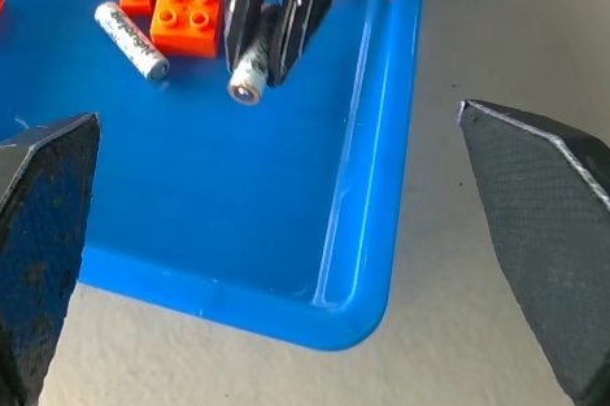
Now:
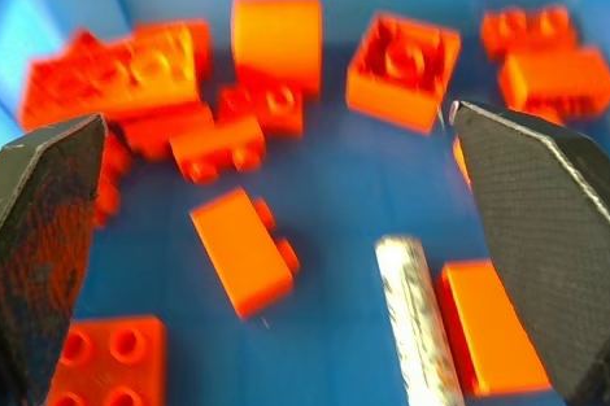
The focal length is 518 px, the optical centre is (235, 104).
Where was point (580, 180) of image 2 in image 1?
on the gripper
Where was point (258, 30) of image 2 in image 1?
out of view
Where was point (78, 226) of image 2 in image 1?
on the gripper
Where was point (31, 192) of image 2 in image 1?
on the gripper
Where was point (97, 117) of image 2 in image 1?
on the gripper
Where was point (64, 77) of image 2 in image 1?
out of view
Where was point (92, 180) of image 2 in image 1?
on the gripper
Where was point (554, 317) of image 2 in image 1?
on the gripper
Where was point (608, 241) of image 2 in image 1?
on the gripper
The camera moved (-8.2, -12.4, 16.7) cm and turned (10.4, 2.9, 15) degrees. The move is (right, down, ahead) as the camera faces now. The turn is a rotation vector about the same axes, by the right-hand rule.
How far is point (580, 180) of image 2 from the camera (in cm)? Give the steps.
Same point in image 1: it moves with the camera, so can't triangulate
Estimated depth ~ 6.6 cm
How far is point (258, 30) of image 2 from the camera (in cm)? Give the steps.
Same point in image 1: out of view, so can't triangulate
Estimated depth ~ 17.8 cm
